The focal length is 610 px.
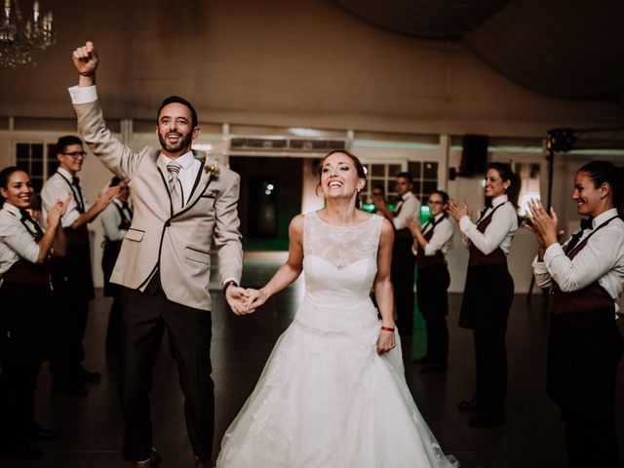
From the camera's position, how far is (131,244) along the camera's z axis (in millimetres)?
2727

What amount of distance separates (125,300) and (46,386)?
7.20ft

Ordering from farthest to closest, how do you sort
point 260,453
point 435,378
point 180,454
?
point 435,378, point 180,454, point 260,453

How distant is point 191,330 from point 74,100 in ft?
3.63

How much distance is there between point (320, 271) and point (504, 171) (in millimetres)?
1956

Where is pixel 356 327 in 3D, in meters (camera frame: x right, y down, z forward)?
(0.19, 0.41, 2.67)

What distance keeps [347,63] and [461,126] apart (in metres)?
2.06

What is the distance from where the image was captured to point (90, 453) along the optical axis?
3258mm

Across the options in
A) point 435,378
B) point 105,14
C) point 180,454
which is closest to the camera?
point 180,454

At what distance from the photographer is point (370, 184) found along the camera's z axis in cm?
977

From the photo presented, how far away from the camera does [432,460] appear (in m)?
2.58

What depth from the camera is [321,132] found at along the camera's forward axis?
9680 millimetres

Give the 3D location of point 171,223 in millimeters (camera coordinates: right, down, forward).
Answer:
(-628, -46, 2709)

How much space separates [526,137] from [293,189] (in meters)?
11.9

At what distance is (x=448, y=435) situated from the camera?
3660 millimetres

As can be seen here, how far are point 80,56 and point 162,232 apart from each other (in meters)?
0.80

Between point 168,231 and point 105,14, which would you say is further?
point 105,14

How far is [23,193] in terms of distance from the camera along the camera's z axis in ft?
11.3

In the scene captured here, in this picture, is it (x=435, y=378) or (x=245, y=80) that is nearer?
(x=435, y=378)

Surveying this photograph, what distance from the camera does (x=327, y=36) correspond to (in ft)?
31.1

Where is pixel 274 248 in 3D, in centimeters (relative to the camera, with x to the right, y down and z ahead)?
(-101, 38, 1639)

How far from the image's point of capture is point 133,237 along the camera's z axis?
2.71 m

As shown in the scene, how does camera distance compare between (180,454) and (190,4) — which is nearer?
(180,454)
